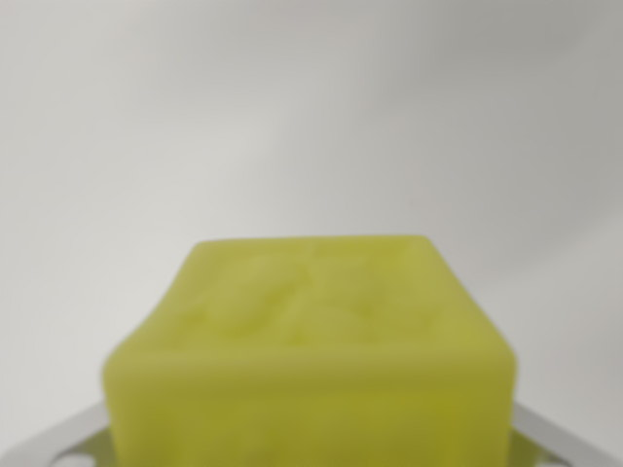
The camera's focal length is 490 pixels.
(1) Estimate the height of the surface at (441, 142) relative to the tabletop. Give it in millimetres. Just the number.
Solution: 0
